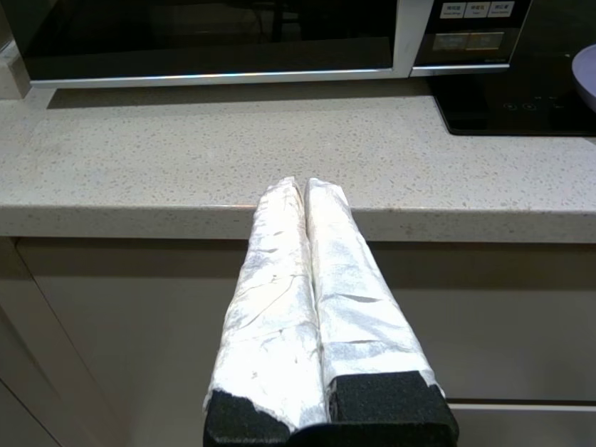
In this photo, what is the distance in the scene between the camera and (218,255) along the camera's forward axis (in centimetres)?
40.9

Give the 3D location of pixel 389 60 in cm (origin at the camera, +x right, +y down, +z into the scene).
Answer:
(9.0, -16.3, 47.1)

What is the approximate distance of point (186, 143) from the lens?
1.363 feet

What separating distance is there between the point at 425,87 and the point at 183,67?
0.816 feet

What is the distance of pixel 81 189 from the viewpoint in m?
0.375

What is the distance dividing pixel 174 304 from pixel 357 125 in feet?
0.818

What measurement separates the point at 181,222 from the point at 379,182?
0.542 feet

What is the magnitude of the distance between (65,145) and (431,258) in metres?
0.351

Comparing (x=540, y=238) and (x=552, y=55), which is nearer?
(x=540, y=238)

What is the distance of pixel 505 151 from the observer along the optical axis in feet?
1.375

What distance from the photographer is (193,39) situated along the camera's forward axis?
446mm

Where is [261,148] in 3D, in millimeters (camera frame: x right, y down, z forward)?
(-33, -66, 409)

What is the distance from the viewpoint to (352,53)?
0.464 metres

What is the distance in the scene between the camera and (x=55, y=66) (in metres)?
0.454

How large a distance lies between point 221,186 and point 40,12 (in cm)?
25.3

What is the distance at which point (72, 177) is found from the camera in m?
0.386

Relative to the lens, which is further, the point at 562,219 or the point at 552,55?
the point at 552,55

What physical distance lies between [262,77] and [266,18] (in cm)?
5.7

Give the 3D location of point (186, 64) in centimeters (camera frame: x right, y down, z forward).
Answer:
(-11.3, -16.2, 46.2)

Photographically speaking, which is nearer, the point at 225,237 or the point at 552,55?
the point at 225,237

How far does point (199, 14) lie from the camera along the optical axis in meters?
0.431
